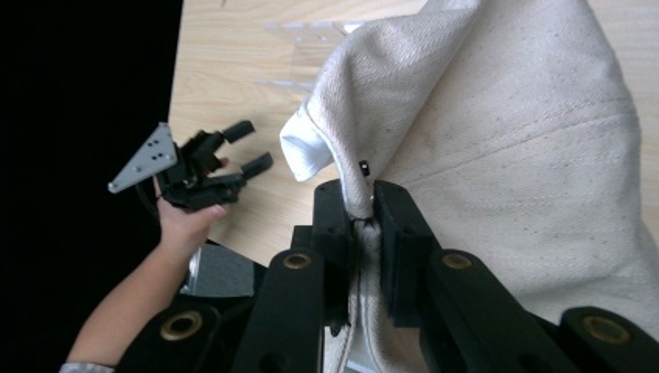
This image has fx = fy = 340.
farther one between point x=173, y=174 and point x=275, y=313 - Point x=173, y=174
depth margin point x=302, y=87 over point x=513, y=64 - 11.2 in
the cloth bag located at x=504, y=156 z distance from camera - 6.8 in
Euclidean point x=173, y=174–the cloth bag located at x=504, y=156 - 13.5 in
more distant: point x=331, y=291 or point x=268, y=137 - Point x=268, y=137
camera-to-point x=271, y=83 distance - 19.0 in
